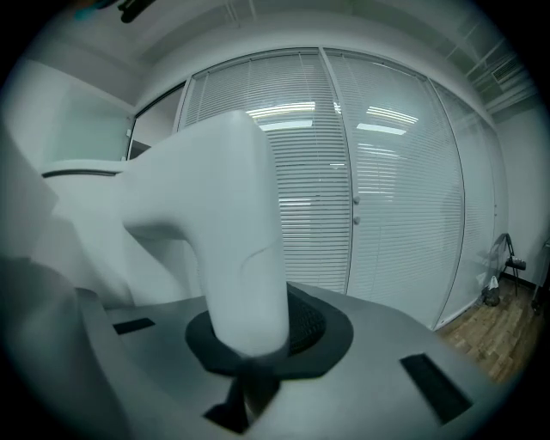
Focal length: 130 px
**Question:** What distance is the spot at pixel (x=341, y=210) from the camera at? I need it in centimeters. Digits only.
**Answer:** 62

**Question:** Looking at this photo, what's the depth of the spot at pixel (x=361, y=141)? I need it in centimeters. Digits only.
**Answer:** 57

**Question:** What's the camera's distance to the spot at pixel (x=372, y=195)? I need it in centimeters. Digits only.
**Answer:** 58

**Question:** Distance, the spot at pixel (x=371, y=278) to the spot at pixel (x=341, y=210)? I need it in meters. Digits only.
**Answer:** 0.44

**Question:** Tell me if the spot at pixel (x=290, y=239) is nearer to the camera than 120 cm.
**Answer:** yes

